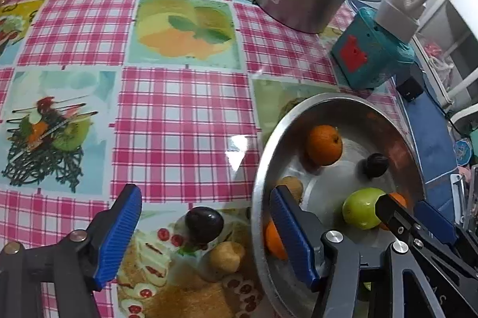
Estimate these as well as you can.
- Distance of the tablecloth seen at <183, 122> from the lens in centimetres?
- 20.8 cm
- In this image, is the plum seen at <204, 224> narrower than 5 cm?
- yes
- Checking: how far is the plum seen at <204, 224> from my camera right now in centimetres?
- 15.8 cm
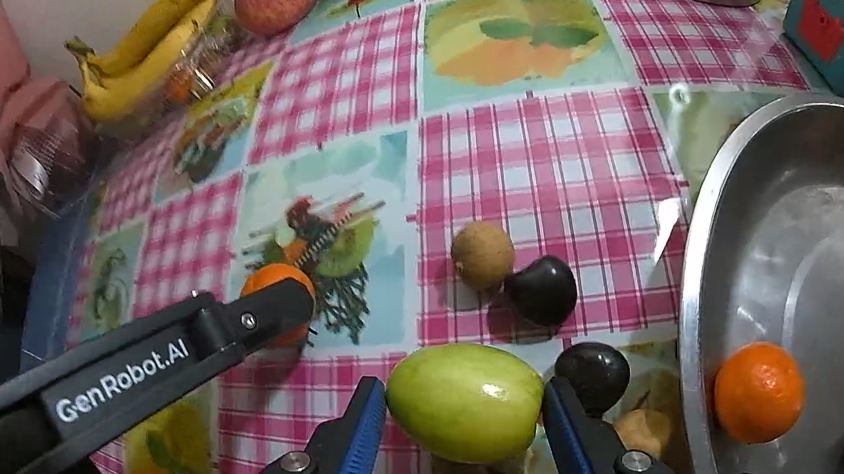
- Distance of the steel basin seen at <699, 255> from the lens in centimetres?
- 11.7 cm
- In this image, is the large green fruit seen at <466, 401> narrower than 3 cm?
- no
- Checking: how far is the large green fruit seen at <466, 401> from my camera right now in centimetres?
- 11.2 cm
